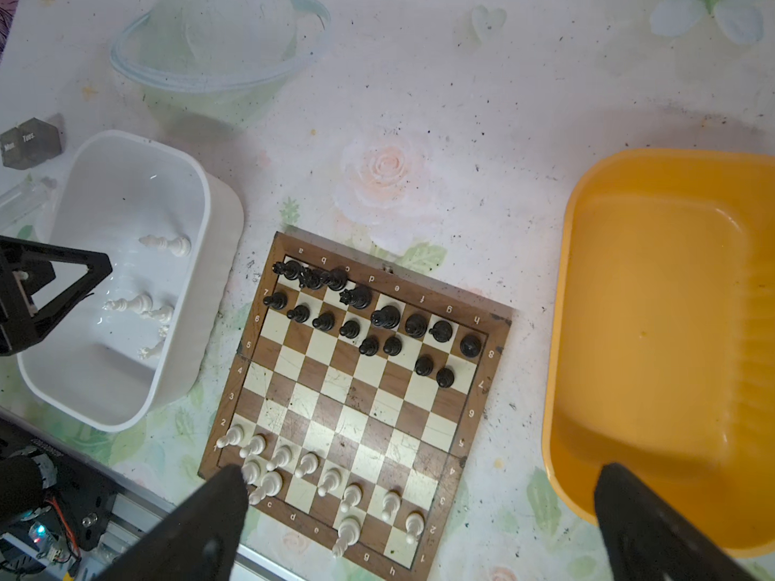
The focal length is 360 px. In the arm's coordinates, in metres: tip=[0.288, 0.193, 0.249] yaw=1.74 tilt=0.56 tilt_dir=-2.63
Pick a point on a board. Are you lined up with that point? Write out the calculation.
Board: pixel (336, 403)
Going straight down, the gripper lands at: (470, 356)
Error right in the image ≈ -0.123 m
Error up in the image ≈ -0.044 m
Image right, in the arm's axes = (cos(yaw), sin(yaw)) = (cos(1.74), sin(1.74)) = (-0.168, 0.986)
Image up, in the arm's axes = (-sin(yaw), cos(yaw)) = (-0.986, -0.168)
Move = error right * image right + error up * image up = -0.123 * (-0.168, 0.986) + (-0.044) * (-0.986, -0.168) = (0.064, -0.114) m
Goal = tip + move = (0.288, 0.193) + (0.064, -0.114) = (0.352, 0.079) m
Distance to move = sqrt(0.064^2 + (-0.114)^2) = 0.131 m
Lined up (within 0.02 m)? 0.131 >= 0.02, so no
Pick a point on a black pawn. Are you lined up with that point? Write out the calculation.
Black pawn: pixel (276, 301)
Going straight down, the gripper lands at: (470, 356)
Error right in the image ≈ -0.181 m
Error up in the image ≈ 0.045 m
Image right, in the arm's axes = (cos(yaw), sin(yaw)) = (cos(1.74), sin(1.74)) = (-0.168, 0.986)
Image up, in the arm's axes = (-sin(yaw), cos(yaw)) = (-0.986, -0.168)
Move = error right * image right + error up * image up = -0.181 * (-0.168, 0.986) + 0.045 * (-0.986, -0.168) = (-0.014, -0.186) m
Goal = tip + move = (0.288, 0.193) + (-0.014, -0.186) = (0.274, 0.007) m
Distance to move = sqrt((-0.014)^2 + (-0.186)^2) = 0.187 m
Lined up (within 0.02 m)? 0.187 >= 0.02, so no
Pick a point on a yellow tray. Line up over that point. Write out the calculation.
Yellow tray: pixel (686, 392)
Going straight down, the gripper lands at: (470, 356)
Error right in the image ≈ 0.173 m
Error up in the image ≈ -0.025 m
Image right, in the arm's axes = (cos(yaw), sin(yaw)) = (cos(1.74), sin(1.74)) = (-0.168, 0.986)
Image up, in the arm's axes = (-sin(yaw), cos(yaw)) = (-0.986, -0.168)
Move = error right * image right + error up * image up = 0.173 * (-0.168, 0.986) + (-0.025) * (-0.986, -0.168) = (-0.004, 0.175) m
Goal = tip + move = (0.288, 0.193) + (-0.004, 0.175) = (0.284, 0.368) m
Distance to move = sqrt((-0.004)^2 + 0.175^2) = 0.175 m
Lined up before the move (within 0.02 m)? 0.175 >= 0.02, so no
